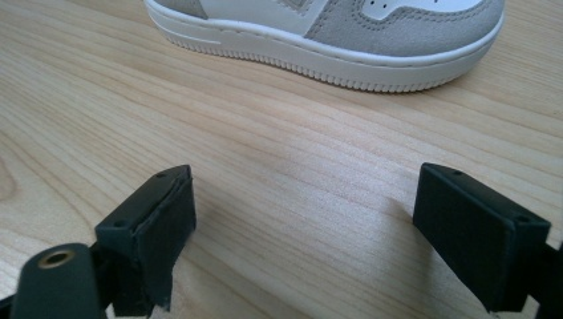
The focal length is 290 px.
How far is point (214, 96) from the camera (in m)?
0.13
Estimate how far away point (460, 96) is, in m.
0.14
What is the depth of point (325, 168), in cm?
11.6
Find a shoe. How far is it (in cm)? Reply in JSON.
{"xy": [381, 45], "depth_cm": 11.5}
